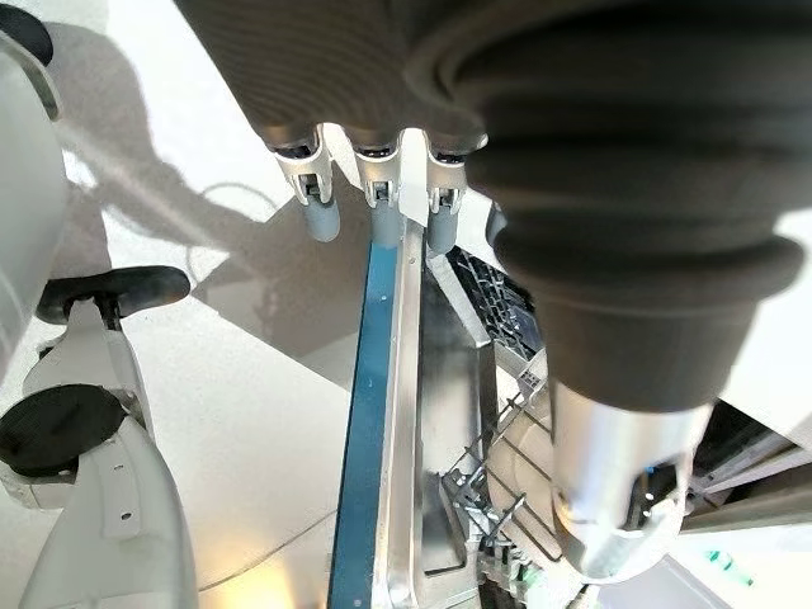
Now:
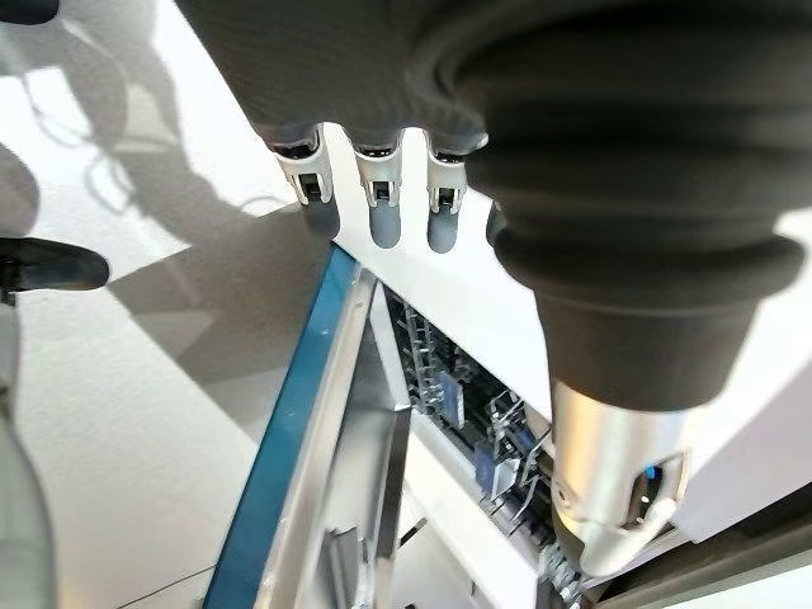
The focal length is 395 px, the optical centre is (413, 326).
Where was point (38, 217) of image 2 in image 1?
[114, 248]
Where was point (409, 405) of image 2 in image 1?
[489, 340]
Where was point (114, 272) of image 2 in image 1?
[193, 279]
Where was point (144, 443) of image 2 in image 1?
[267, 416]
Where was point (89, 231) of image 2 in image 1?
[159, 248]
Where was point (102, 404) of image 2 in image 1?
[223, 391]
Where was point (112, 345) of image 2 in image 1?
[214, 342]
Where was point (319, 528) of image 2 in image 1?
[419, 488]
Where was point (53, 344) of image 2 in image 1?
[168, 352]
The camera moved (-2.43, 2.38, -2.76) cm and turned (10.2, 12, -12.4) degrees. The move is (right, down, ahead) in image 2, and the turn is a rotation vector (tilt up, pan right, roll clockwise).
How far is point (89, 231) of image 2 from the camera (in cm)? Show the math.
Match in image 1: (159, 248)
Lens distortion: small
With the camera's turn undone = (159, 248) rotated by (-10.2, -12, 12.4) degrees = (55, 243)
Shift in x = 55 − 89 = -34 px
Pixels from centre = 55 − 413 = -358 px
Depth = (focal length × move right − pixels from centre × move ahead) / shift = (395 × (-2.43) − (-358) × (-2.76)) / (-34) = (-959.85 − 988.08) / (-34) = -1947.93 / (-34) = 57.3 cm
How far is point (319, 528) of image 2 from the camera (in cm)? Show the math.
Match in image 1: (419, 488)
Lens distortion: small
With the camera's turn undone = (419, 488) rotated by (-10.2, -12, 12.4) degrees = (284, 571)
Shift in y = 571 − 528 = 43 px
Pixels from centre = 571 − 326 = 245 px
Depth = (focal length × move down − pixels from centre × move ahead) / shift = (395 × 2.38 − 245 × (-2.76)) / 43 = (940.1 − (-676.2)) / 43 = 1616.3 / 43 = 37.6 cm
